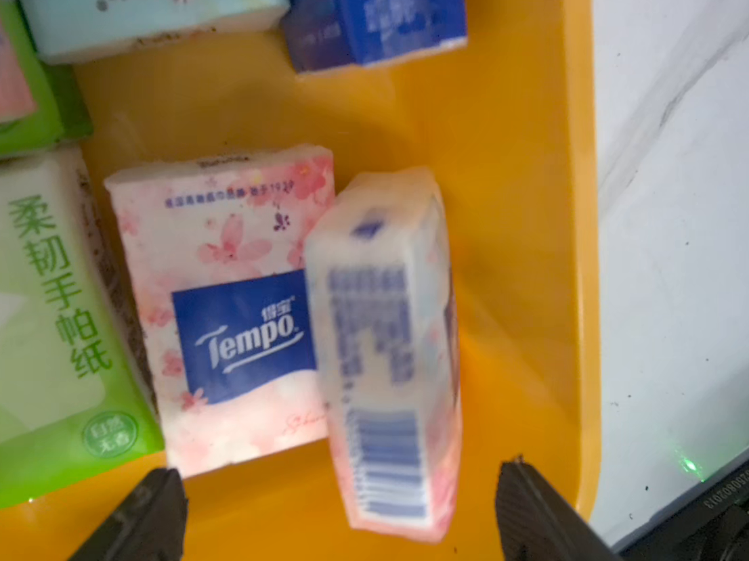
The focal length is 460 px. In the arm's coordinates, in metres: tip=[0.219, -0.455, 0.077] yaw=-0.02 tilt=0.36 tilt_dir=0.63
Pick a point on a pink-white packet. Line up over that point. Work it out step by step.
Pink-white packet: pixel (388, 352)
Spot straight below the gripper: (301, 426)
Error right in the picture ≈ 0.014 m
Error up in the picture ≈ 0.025 m
Picture right, in the arm's axes = (cos(yaw), sin(yaw)) = (cos(-0.02), sin(-0.02)) = (1.000, -0.020)
Picture up, in the arm's axes = (-sin(yaw), cos(yaw)) = (0.020, 1.000)
Move = error right × picture right + error up × picture up = 0.014 × (1.000, -0.020) + 0.025 × (0.020, 1.000) = (0.015, 0.025) m
New position = tip + move = (0.219, -0.455) + (0.015, 0.025) = (0.234, -0.430) m
Length of the move = √(0.015² + 0.025²) = 0.029 m
Lined up before the move (within 0.02 m)? 0.029 ≥ 0.02, so no
